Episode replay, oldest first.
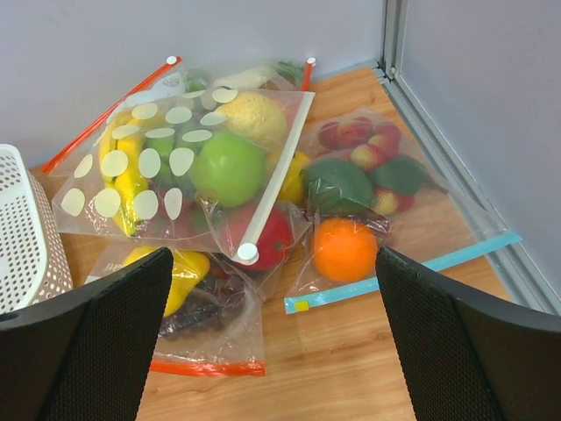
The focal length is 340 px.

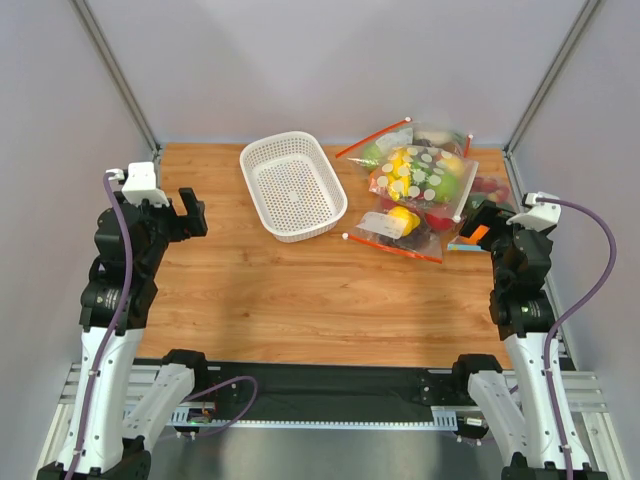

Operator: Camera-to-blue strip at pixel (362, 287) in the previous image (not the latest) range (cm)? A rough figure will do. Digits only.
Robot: 36
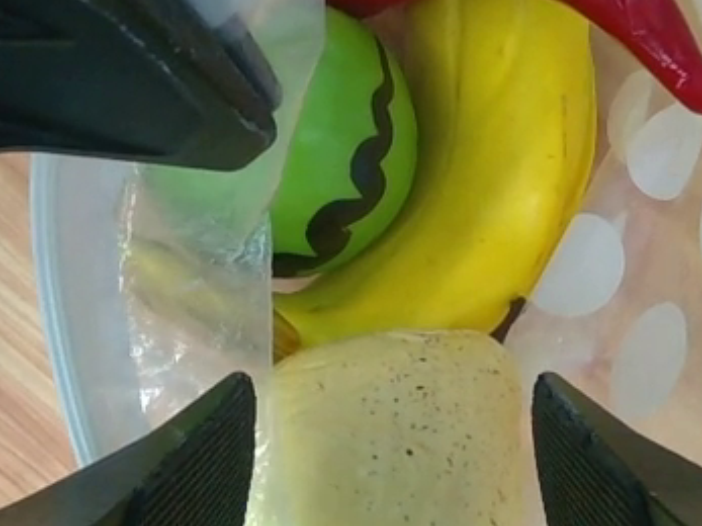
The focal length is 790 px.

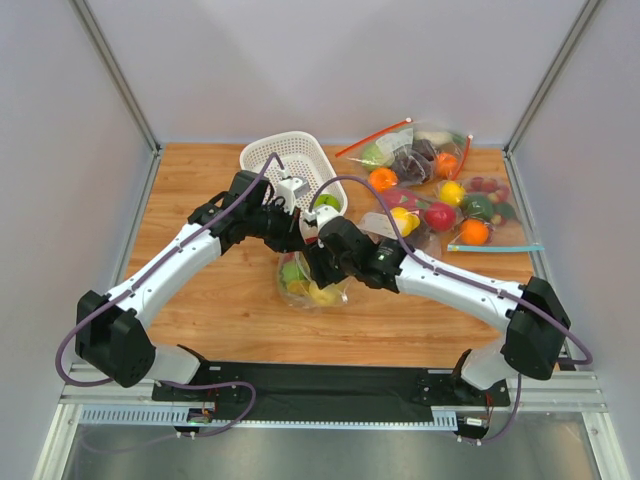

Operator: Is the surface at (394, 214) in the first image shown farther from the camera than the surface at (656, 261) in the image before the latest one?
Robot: Yes
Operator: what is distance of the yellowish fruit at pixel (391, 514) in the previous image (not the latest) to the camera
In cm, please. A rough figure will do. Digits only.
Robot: 16
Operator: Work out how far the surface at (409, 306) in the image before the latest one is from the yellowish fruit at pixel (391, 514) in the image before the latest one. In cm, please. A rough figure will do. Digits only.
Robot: 6
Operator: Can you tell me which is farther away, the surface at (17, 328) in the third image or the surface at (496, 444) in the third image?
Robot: surface at (17, 328) in the third image
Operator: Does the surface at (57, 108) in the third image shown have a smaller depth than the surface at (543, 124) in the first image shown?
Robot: Yes
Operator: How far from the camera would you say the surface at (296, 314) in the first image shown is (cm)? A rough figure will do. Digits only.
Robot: 40
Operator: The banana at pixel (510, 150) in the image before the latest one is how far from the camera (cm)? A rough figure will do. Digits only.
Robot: 19
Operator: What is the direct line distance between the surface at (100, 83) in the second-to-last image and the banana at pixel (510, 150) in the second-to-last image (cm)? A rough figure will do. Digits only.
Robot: 13
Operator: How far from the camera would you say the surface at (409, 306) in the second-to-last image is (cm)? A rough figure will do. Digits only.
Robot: 21
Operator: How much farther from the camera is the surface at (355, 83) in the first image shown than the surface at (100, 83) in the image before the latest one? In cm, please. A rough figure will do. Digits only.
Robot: 51
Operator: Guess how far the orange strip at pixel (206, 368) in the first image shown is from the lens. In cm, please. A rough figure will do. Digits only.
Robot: 31
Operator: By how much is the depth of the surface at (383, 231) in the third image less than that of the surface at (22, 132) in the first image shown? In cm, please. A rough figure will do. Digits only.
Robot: 39
